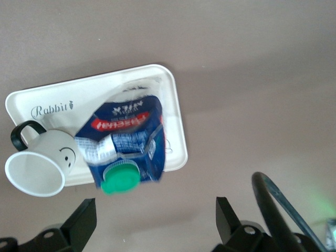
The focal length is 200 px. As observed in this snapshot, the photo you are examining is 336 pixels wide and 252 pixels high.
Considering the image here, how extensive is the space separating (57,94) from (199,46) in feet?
0.850

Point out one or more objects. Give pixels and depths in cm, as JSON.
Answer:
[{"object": "milk", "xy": [123, 141], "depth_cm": 17.4}]

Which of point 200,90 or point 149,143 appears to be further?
point 200,90

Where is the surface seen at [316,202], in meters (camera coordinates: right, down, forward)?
(0.367, 0.190, 0.502)

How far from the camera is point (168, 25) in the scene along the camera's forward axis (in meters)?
0.314

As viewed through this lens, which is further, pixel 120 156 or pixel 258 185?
pixel 120 156

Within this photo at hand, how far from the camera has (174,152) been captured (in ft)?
1.378

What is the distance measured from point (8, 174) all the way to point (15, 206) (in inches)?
8.80

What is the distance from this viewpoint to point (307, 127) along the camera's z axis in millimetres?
402

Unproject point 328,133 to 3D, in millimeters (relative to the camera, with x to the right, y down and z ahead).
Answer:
(324, 13, 410)

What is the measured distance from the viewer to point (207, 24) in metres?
0.314

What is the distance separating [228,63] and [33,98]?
34.7 cm

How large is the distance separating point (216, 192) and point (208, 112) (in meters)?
0.213

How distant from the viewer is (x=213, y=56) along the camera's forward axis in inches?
13.30

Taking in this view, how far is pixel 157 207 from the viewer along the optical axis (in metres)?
0.504

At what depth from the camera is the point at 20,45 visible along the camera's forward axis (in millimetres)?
323

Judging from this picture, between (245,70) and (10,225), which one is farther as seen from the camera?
(10,225)

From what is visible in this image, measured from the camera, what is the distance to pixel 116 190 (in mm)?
186
